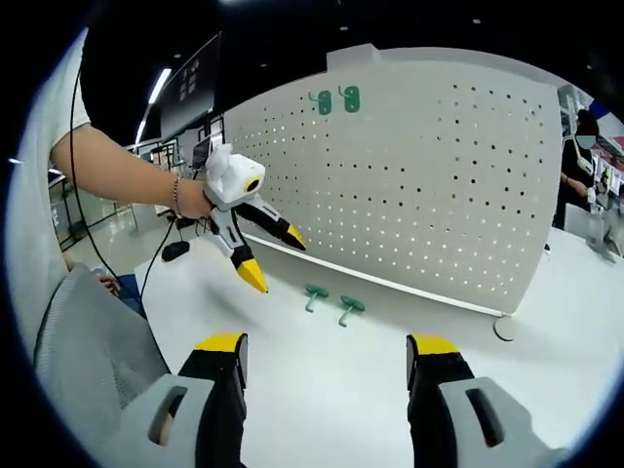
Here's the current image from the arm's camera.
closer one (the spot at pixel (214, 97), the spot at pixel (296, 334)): The spot at pixel (296, 334)
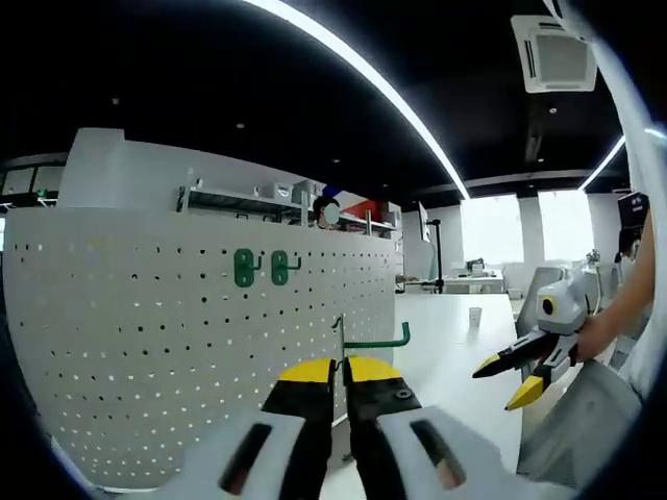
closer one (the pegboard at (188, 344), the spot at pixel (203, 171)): The pegboard at (188, 344)
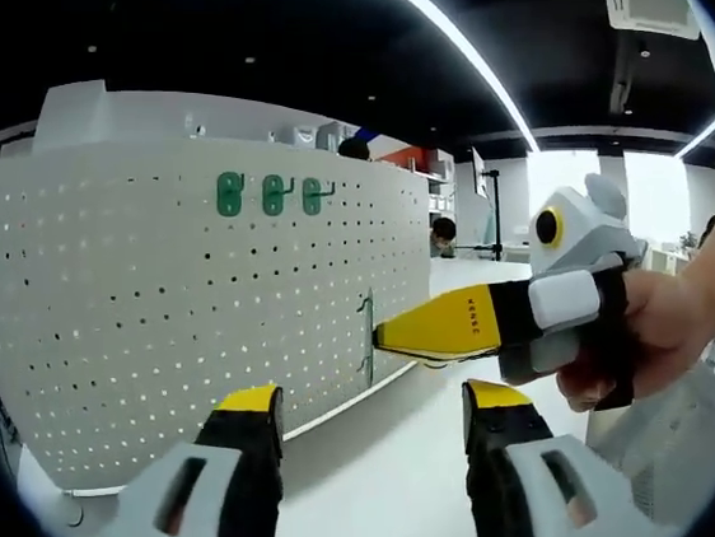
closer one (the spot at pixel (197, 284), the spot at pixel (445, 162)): The spot at pixel (197, 284)
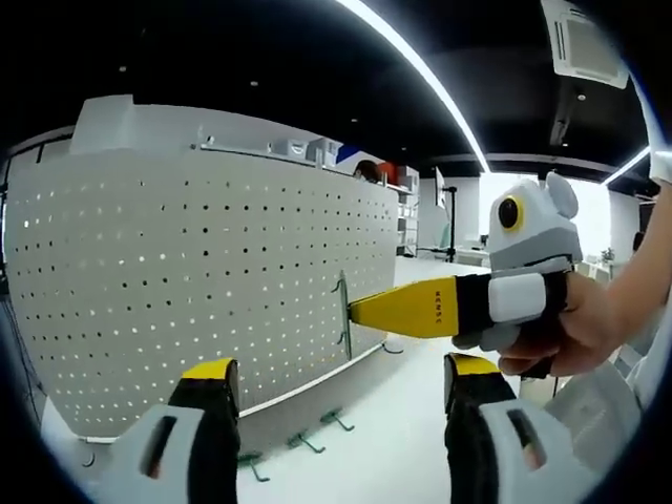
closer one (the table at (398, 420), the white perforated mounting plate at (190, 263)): The white perforated mounting plate
